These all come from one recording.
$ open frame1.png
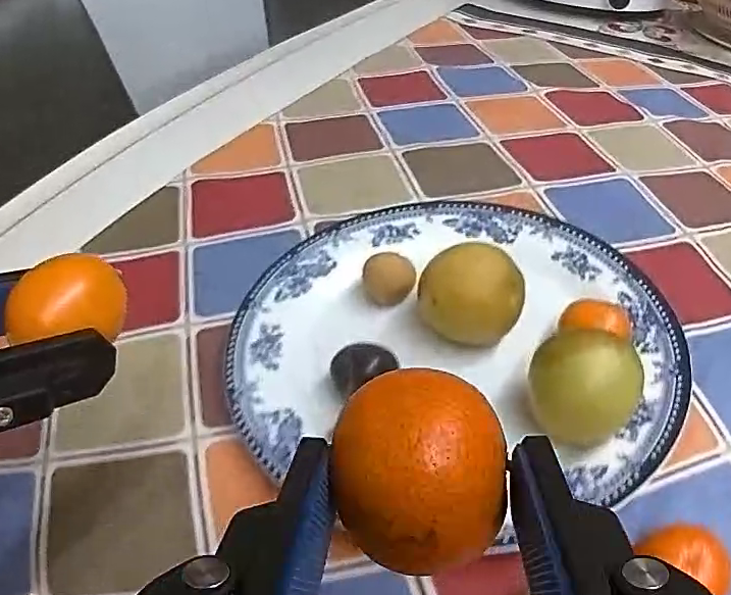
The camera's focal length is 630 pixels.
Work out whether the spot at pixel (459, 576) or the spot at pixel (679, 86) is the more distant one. The spot at pixel (679, 86) is deeper.
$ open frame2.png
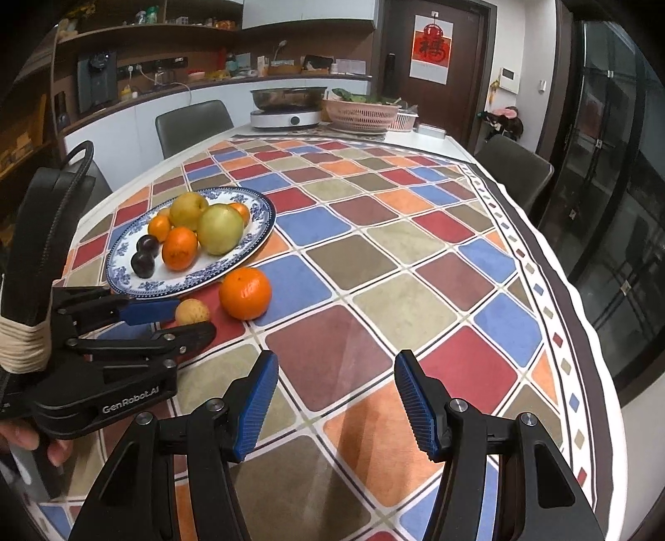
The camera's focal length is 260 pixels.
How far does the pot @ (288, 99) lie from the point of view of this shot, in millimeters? I'd estimate 627mm.
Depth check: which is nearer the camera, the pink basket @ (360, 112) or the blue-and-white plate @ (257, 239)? It looks like the blue-and-white plate is nearer.
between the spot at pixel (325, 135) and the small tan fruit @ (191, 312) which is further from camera The spot at pixel (325, 135) sits farther back.
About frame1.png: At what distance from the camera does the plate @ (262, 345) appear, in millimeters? Around 300mm.
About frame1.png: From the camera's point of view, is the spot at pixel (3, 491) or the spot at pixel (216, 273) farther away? The spot at pixel (216, 273) sits farther back.
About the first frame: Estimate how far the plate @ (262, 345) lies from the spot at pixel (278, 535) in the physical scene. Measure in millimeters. Approximately 213mm.
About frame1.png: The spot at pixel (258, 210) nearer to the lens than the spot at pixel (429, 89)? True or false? true
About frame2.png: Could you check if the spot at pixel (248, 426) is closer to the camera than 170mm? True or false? true
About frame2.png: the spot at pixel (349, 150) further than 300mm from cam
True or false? true
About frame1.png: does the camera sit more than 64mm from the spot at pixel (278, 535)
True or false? true
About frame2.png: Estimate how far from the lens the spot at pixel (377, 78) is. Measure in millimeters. Estimated at 1592mm.
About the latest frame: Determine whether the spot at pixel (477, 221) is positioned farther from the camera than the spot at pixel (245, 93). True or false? false
